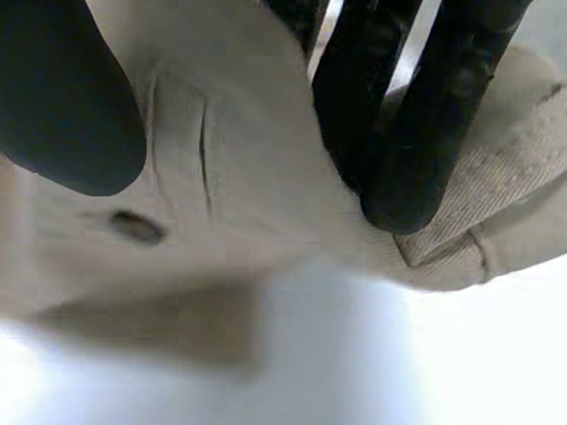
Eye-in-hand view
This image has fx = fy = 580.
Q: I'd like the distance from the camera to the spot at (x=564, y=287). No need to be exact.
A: 43 centimeters
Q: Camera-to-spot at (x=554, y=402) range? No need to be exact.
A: 35 centimeters
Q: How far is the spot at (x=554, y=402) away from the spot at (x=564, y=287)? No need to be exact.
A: 11 centimeters
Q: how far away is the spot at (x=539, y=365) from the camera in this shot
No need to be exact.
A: 36 centimeters
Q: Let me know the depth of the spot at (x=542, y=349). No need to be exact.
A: 37 centimeters
